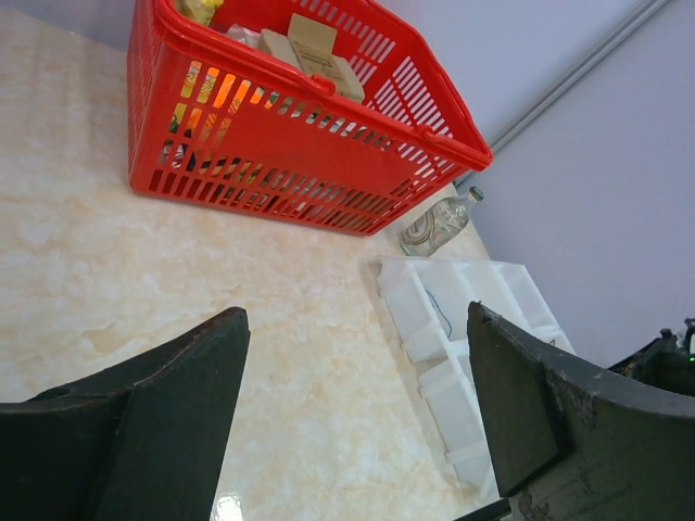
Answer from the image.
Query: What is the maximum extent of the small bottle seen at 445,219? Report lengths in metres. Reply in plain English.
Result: I'd say 0.168 m.
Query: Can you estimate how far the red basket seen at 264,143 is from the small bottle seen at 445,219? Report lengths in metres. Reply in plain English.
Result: approx 0.356 m
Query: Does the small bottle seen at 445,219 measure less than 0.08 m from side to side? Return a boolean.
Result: True
